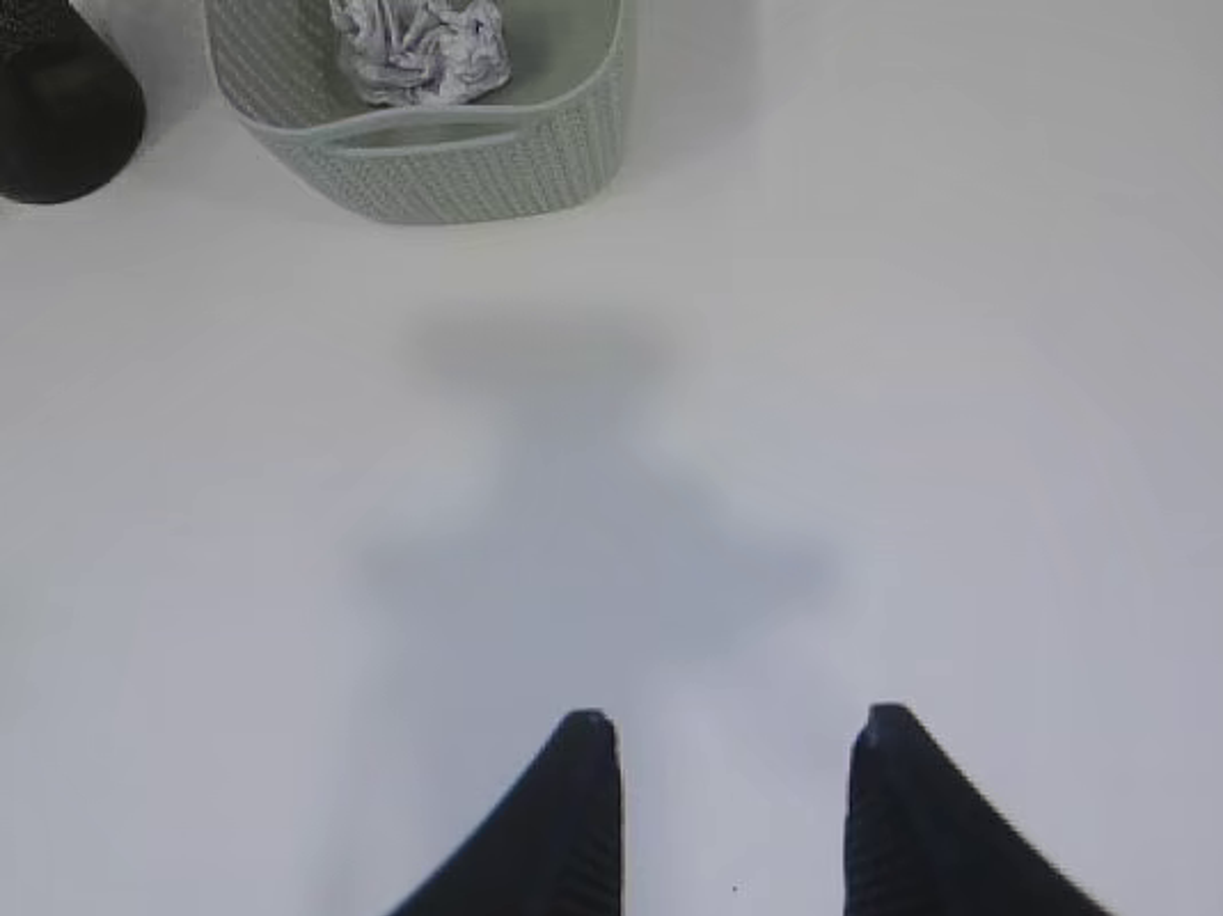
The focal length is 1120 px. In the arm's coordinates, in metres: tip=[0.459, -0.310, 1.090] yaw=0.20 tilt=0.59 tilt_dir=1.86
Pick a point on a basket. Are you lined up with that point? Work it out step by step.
Basket: pixel (532, 149)
Spot straight below the gripper: (758, 707)
Gap right in the image ≈ -0.080 m
Gap up in the image ≈ 0.203 m
Image right, in the arm's axes = (cos(yaw), sin(yaw)) = (cos(0.20), sin(0.20)) = (0.980, 0.199)
Image up, in the arm's axes = (-sin(yaw), cos(yaw)) = (-0.199, 0.980)
Move = gap right * image right + gap up * image up = -0.080 * (0.980, 0.199) + 0.203 * (-0.199, 0.980) = (-0.119, 0.183) m
Target = tip + move = (0.459, -0.310) + (-0.119, 0.183) = (0.340, -0.127) m
Length of the move = sqrt((-0.119)^2 + 0.183^2) = 0.218 m
Lined up (within 0.02 m)? 0.218 >= 0.02, so no
